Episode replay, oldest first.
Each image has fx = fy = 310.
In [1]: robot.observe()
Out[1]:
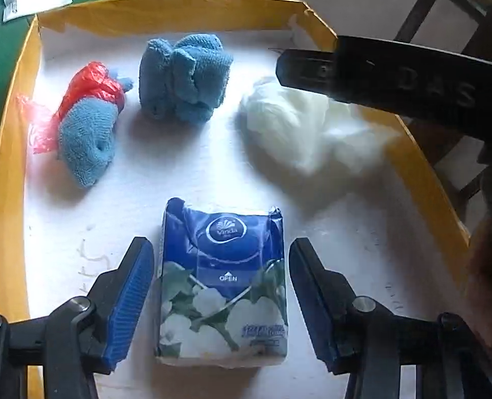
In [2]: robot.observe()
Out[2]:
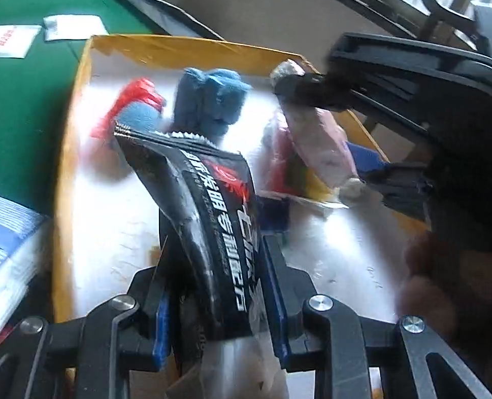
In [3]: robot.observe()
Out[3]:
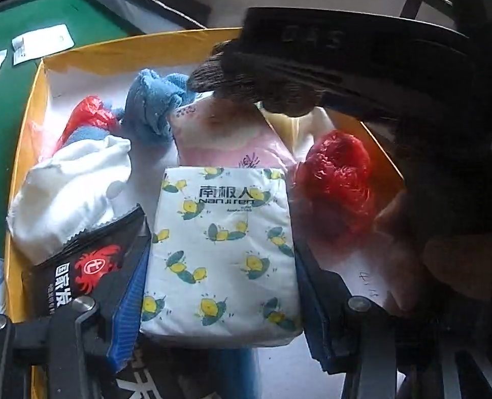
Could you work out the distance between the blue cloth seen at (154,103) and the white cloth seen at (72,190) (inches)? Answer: Roughly 3.4 in
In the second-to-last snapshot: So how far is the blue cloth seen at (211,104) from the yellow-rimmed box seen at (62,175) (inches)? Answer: Roughly 5.0 in
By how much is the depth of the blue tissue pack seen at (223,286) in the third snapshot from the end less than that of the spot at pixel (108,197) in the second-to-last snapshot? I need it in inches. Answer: 2.7 in
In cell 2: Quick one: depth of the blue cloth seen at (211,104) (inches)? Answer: Roughly 9.0 in
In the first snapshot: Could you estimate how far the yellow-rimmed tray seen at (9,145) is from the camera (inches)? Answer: Roughly 4.6 in
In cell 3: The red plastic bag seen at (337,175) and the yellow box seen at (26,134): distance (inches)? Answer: Roughly 8.1 in
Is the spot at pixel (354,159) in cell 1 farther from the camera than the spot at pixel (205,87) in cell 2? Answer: Nope
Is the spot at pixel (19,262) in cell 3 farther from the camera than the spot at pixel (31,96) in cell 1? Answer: Nope
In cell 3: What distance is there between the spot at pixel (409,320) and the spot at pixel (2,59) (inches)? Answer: Roughly 17.3 in
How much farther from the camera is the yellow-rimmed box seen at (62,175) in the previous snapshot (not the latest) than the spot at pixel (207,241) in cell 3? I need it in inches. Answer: 1.1 in
